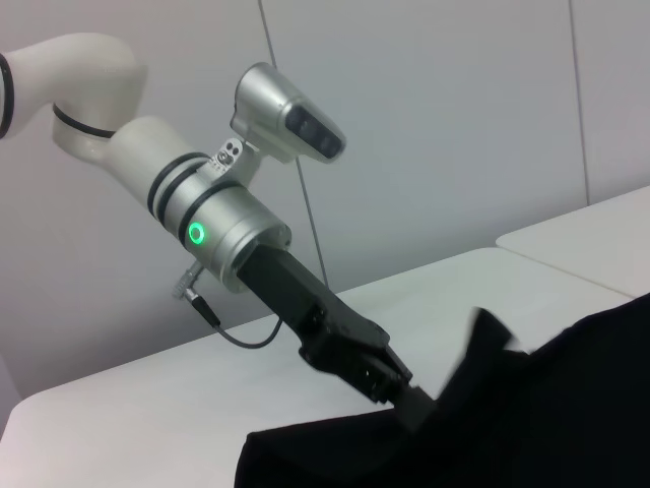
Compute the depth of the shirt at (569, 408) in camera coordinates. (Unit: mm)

432 millimeters

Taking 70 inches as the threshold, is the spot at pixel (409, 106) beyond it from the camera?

No

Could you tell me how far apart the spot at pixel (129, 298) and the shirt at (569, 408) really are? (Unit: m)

0.548 meters

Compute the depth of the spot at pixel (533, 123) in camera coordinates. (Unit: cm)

83.4 centimeters

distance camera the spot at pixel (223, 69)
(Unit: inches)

28.7 inches

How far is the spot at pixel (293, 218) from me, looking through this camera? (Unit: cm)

79.9 centimeters

